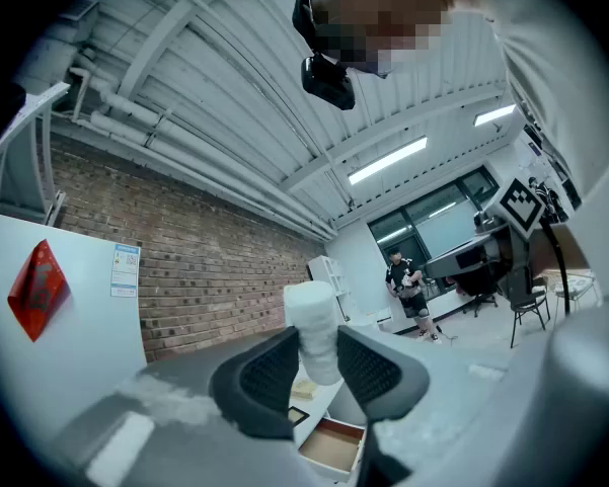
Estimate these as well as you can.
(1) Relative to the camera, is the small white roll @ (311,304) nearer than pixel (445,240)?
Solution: yes
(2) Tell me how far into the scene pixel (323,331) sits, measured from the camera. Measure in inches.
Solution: 3.8 inches
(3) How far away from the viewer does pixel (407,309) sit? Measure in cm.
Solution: 205.1 centimetres
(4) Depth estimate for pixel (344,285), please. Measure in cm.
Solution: 254.8 centimetres
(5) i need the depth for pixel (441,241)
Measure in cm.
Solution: 249.7 centimetres
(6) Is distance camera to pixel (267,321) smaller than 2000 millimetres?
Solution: yes
